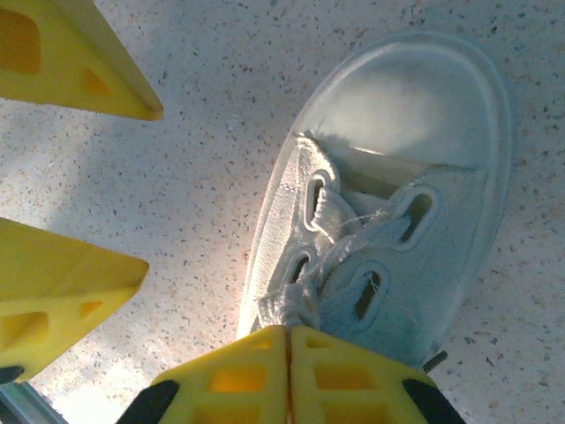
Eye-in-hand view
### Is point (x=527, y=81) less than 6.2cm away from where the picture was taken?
No

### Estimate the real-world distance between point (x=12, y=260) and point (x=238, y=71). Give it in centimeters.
Roughly 15.4cm

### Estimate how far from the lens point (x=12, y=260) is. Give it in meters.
Roughly 0.096m

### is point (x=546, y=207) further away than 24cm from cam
No

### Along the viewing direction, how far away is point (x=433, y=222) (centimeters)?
Roughly 11.5cm

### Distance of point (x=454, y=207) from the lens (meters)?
Roughly 0.115m

